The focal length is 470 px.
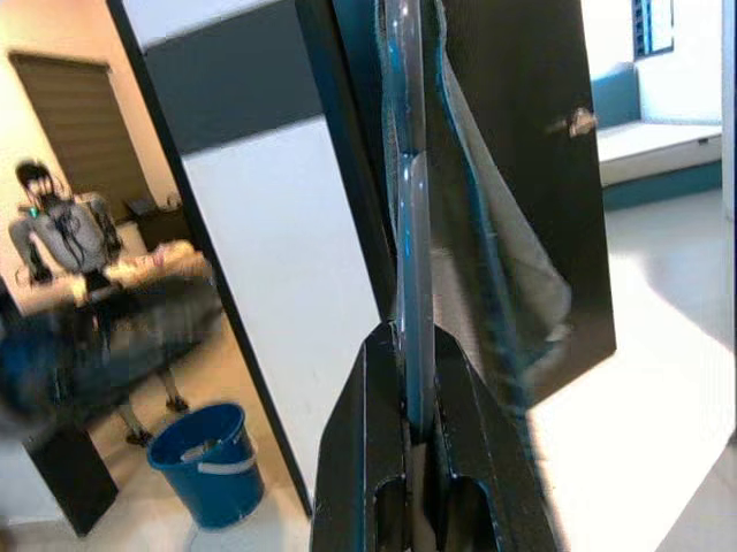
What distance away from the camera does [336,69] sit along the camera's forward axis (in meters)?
0.926

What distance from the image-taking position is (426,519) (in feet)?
0.240

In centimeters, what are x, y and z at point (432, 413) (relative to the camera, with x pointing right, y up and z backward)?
(1.0, -2.4, -7.4)

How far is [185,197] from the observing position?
1.024m

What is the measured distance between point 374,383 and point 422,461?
0.015m

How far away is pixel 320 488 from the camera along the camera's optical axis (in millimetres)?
67

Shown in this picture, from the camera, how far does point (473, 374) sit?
8.2cm

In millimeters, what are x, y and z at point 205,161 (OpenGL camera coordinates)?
(-346, 225, -980)

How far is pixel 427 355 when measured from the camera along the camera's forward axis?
2.93 inches

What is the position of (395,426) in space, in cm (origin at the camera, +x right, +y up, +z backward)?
(0.4, -2.5, -7.3)

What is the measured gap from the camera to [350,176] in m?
0.981

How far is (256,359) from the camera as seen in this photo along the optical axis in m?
1.131

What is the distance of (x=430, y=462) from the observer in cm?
7.1
